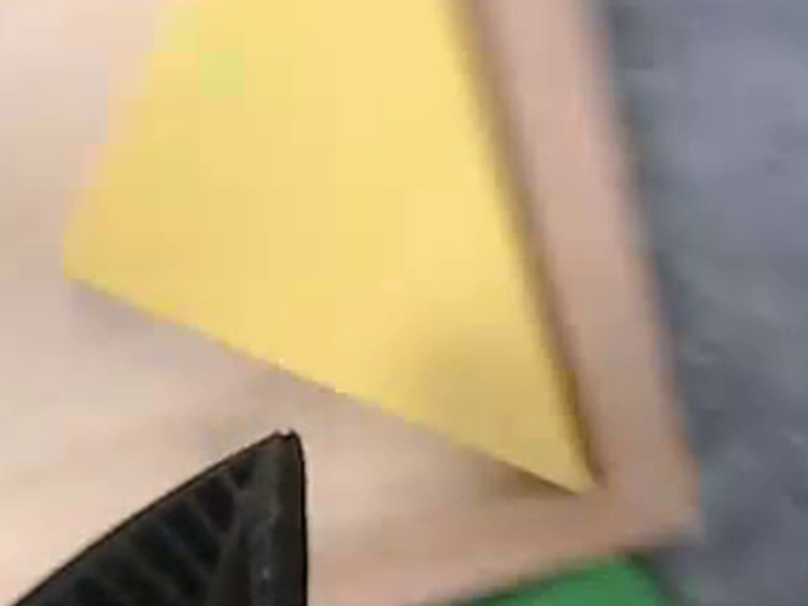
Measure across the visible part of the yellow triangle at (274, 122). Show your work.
True span ≈ 4.6 cm
Endpoints: (91, 169), (477, 70)
Span in the image = √((477 - 91)² + (169 - 70)²) = 398 px
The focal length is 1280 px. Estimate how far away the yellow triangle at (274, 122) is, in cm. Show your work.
Distance from the camera = focal length × true span / span in the image = 1280 × 4.6 / 398 = 14.8 cm
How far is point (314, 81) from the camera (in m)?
0.145
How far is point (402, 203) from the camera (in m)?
0.151
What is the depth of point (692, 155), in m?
0.154
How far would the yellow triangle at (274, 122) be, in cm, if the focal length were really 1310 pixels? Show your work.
Distance from the camera = focal length × true span / span in the image = 1310 × 4.6 / 398 = 15.1 cm
